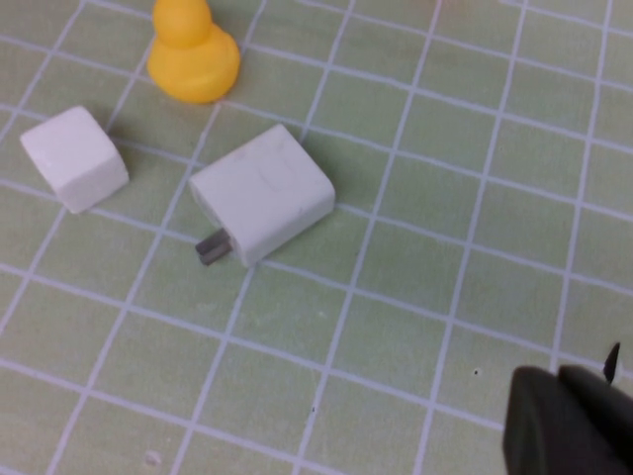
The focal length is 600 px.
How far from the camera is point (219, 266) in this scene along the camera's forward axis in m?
0.294

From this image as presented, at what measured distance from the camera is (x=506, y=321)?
29.1 cm

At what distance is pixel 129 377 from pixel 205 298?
49mm

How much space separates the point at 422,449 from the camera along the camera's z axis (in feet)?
0.870

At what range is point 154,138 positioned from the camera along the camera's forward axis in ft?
1.056

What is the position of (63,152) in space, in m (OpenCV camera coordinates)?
(-0.115, -0.044, 0.282)

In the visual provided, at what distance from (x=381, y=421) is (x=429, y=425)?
22mm

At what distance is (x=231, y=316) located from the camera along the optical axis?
0.284 m

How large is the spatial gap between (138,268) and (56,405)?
0.232 ft

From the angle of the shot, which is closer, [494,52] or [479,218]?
[479,218]

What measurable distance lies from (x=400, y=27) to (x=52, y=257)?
0.238m

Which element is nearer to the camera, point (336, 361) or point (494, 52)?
point (336, 361)

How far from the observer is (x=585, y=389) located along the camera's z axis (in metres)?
0.101

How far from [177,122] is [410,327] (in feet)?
0.544

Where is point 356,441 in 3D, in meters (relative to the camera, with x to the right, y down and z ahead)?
(0.021, 0.086, 0.265)

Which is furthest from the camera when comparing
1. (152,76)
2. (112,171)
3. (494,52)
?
(494,52)

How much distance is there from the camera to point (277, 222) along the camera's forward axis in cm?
27.5

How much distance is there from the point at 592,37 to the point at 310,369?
10.67 inches

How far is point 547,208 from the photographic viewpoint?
1.043 feet

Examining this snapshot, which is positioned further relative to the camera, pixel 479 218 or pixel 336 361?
pixel 479 218

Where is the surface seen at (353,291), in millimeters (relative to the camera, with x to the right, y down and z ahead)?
(22, 22, 293)

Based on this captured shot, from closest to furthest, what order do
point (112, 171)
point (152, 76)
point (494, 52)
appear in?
point (112, 171)
point (152, 76)
point (494, 52)

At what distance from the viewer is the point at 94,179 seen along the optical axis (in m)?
0.286
